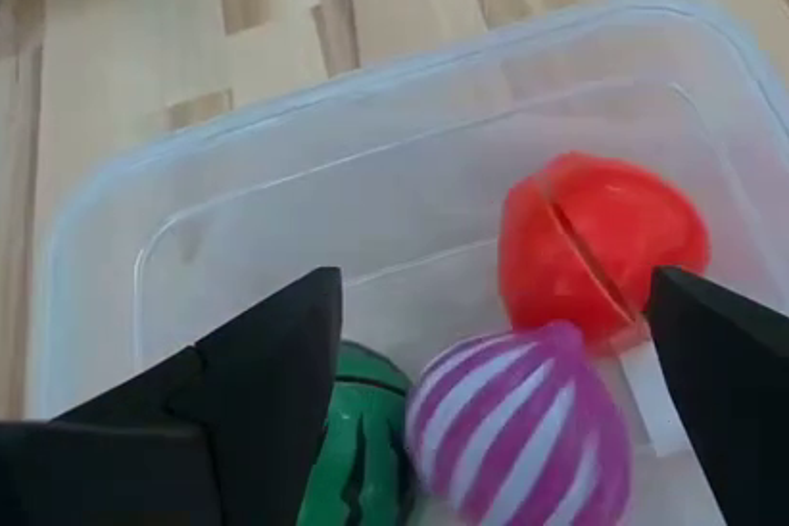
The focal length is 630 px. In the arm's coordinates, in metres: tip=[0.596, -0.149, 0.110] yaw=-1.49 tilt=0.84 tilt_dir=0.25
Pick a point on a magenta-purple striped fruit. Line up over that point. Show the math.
Magenta-purple striped fruit: at (517, 440)
Going straight down, the gripper lands at: (526, 347)
Error right in the picture: about -0.003 m
Error up in the picture: about -0.021 m
Picture right, in the arm's axes = (cos(yaw), sin(yaw)) = (cos(-1.49), sin(-1.49)) = (0.081, -0.997)
Picture up, in the arm's axes = (-sin(yaw), cos(yaw)) = (0.997, 0.081)
Move = error right * picture right + error up * picture up = -0.003 * (0.081, -0.997) + (-0.021) * (0.997, 0.081) = (-0.021, 0.001) m
Goal = tip + move = (0.596, -0.149) + (-0.021, 0.001) = (0.575, -0.148) m
Distance to move = sqrt((-0.021)^2 + 0.001^2) = 0.021 m
Lined up before the move (within 0.02 m)? 0.021 >= 0.02, so no
